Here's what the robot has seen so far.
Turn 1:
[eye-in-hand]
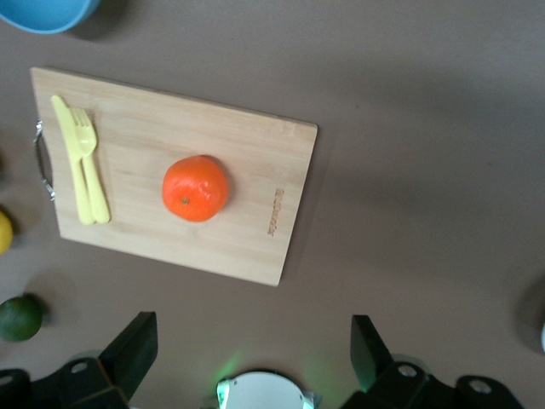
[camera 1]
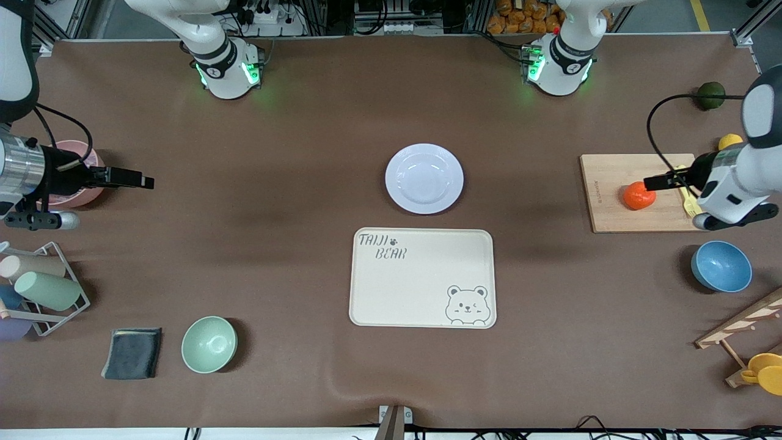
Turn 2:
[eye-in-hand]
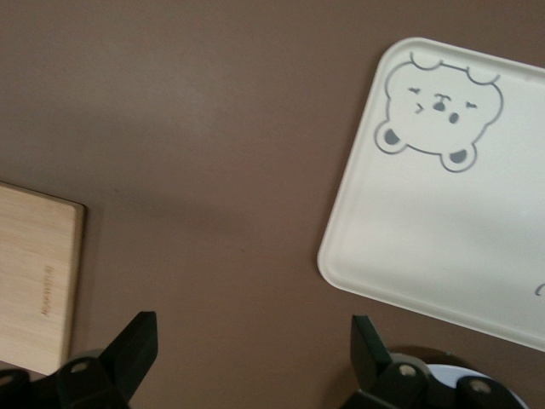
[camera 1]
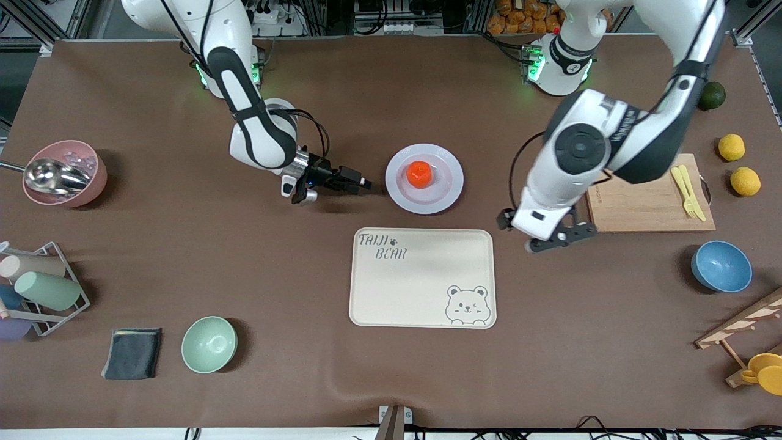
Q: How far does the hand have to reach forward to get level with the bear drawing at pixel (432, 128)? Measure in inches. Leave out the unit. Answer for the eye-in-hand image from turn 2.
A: 7
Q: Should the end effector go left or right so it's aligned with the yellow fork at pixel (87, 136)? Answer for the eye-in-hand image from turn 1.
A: left
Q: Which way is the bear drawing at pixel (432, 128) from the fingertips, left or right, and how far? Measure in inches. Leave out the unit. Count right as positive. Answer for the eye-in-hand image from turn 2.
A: 7
